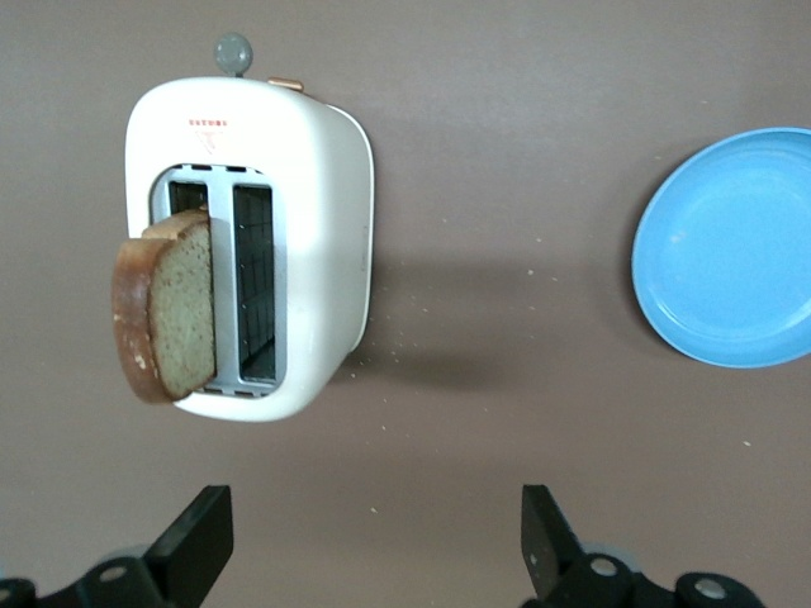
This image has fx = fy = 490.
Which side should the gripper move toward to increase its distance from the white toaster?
right
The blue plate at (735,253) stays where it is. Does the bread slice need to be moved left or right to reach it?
right
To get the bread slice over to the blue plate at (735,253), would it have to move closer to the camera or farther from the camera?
farther
